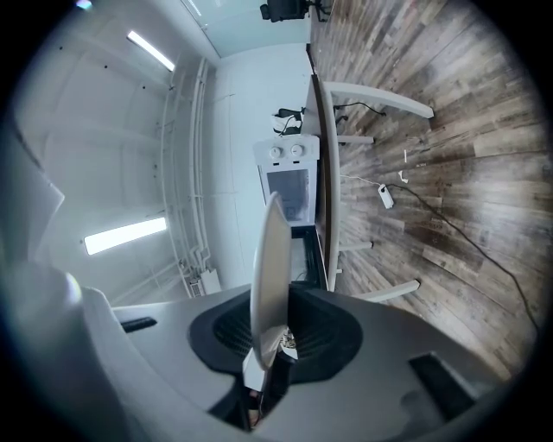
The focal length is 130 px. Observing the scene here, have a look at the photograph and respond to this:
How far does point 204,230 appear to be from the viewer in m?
2.546

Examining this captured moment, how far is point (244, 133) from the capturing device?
2.470 meters

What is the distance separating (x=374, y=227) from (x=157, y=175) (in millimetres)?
3957

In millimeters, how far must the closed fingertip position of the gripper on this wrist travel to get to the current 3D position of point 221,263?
3445

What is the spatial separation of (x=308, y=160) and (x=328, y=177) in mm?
102

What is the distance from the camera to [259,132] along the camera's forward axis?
2.442 metres

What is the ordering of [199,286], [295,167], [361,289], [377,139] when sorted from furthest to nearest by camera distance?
[199,286] → [361,289] → [377,139] → [295,167]

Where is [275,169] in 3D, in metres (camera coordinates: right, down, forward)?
(-0.008, -0.196, 0.512)

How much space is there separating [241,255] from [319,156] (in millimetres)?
2930

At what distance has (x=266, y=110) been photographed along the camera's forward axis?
233.4 cm

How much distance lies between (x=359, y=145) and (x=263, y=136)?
6.236ft

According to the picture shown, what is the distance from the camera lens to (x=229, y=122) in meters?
2.446

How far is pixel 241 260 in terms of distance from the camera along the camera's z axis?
2987mm

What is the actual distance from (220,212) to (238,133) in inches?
71.14

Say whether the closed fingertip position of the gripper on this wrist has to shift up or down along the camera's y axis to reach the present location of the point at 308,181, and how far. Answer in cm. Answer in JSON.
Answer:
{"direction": "up", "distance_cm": 20.8}

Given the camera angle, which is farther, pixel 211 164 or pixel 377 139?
pixel 211 164

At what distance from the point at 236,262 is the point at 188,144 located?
9.544 ft

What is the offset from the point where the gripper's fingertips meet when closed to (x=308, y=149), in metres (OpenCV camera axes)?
(0.117, -0.295, 0.320)

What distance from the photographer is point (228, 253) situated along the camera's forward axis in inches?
117.54

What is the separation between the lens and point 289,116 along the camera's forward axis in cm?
190.5

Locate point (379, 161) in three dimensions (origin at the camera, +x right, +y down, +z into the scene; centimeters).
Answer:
(99.4, -54.2, 101.5)

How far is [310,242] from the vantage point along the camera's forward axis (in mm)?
597

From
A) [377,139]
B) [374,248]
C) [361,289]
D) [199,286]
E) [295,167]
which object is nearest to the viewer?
[295,167]

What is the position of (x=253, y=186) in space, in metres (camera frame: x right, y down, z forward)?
(-0.491, -0.646, 2.665)

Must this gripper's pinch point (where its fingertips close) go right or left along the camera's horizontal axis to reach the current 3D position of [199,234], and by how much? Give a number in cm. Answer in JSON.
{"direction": "left", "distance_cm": 158.4}

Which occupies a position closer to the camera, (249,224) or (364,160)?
(364,160)

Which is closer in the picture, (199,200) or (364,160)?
(364,160)
